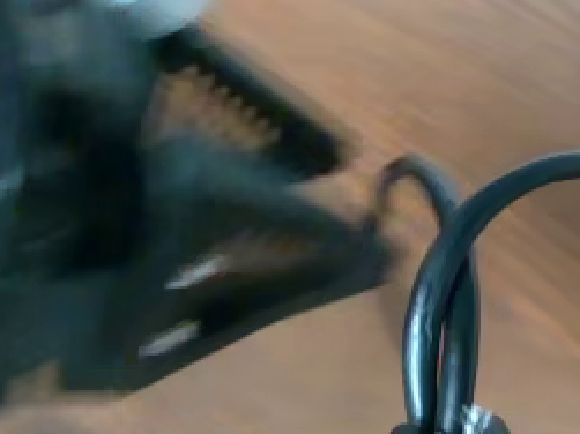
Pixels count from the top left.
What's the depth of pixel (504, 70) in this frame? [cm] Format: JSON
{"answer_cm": 48.6}

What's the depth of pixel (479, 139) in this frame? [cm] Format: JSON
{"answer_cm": 46.6}

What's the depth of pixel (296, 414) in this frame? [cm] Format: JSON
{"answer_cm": 41.9}

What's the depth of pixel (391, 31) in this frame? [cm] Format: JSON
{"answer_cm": 53.9}

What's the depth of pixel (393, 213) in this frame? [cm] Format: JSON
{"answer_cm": 46.1}

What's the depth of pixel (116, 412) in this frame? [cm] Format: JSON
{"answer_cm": 45.9}

